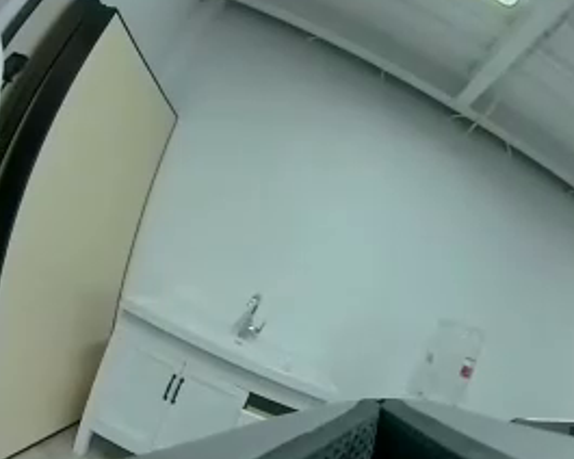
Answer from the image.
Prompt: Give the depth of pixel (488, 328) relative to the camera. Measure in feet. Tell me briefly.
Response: It's about 6.2 feet away.

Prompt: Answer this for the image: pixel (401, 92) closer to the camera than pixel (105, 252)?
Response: no

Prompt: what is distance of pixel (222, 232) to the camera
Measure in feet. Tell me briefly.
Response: Approximately 6.6 feet.

